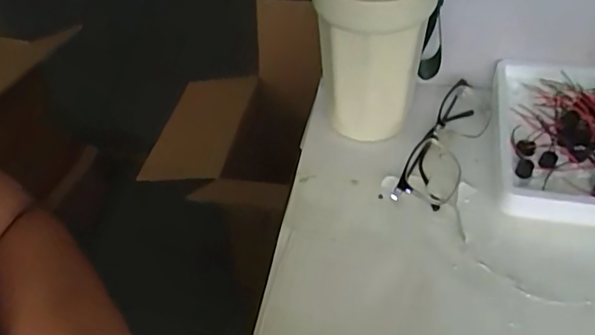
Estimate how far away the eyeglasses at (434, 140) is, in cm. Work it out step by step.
Edges: (459, 80), (395, 201)
Actual size ≈ 11.0 cm
Size in the image = √((459 − 395)² + (201 − 80)²) = 137 px
Focal length ≈ 520 px
Distance = focal length × actual size / size in the image = 520 × 11.0 / 137 = 41.8 cm
